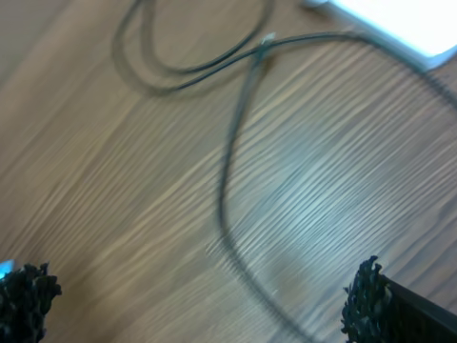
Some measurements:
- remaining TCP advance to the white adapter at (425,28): 0.190 metres
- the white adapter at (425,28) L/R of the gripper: Right
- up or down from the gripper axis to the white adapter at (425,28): Up
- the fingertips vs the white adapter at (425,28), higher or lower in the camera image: Lower
